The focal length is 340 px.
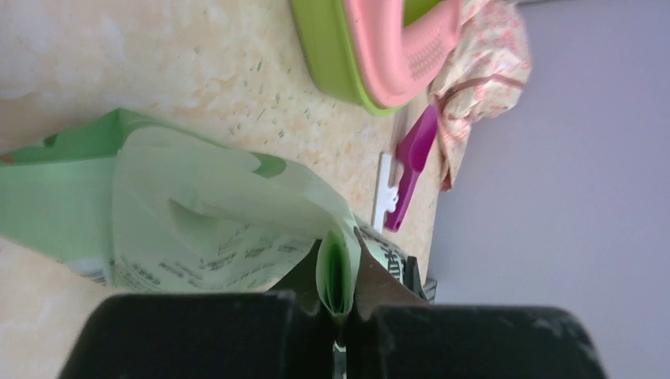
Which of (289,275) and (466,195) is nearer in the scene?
(289,275)

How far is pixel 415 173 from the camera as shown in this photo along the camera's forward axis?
0.595m

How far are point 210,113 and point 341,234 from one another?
22.9cm

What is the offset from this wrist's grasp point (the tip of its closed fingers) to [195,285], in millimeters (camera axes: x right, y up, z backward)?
(-76, -31, -29)

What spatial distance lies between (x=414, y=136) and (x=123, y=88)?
1.458ft

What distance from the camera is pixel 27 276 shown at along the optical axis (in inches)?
8.26

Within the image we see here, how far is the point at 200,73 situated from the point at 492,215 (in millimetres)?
771

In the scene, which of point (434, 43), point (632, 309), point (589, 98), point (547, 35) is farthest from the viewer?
point (547, 35)

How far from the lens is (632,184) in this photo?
0.698 meters

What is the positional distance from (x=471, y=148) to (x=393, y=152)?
0.372 meters

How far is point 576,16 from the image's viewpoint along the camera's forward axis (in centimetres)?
76.4

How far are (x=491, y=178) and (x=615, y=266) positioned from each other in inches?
12.23

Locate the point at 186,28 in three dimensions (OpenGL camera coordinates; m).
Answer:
(-0.123, 0.129, -0.272)

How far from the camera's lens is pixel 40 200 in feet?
0.609

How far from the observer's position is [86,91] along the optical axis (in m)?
0.222

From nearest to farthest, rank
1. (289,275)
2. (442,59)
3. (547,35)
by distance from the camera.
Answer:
(289,275)
(442,59)
(547,35)

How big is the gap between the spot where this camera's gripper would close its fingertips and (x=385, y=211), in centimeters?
44.9

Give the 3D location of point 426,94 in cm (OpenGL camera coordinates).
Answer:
(17.5, 19.5, -69.6)

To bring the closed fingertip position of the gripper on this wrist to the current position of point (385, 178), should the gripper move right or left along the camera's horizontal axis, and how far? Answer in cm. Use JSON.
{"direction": "right", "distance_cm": 7.7}

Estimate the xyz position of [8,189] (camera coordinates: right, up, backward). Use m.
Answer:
(-0.180, 0.000, -0.183)

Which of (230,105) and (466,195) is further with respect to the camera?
(466,195)

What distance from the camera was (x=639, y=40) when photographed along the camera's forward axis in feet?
2.296

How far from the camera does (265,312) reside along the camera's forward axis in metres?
0.033

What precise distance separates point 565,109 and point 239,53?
760 millimetres

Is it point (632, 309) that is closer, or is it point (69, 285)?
point (69, 285)

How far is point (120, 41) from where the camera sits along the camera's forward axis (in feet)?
0.769

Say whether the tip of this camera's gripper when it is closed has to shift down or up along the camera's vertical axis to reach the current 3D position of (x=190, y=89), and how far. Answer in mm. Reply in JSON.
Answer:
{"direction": "up", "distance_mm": 102}
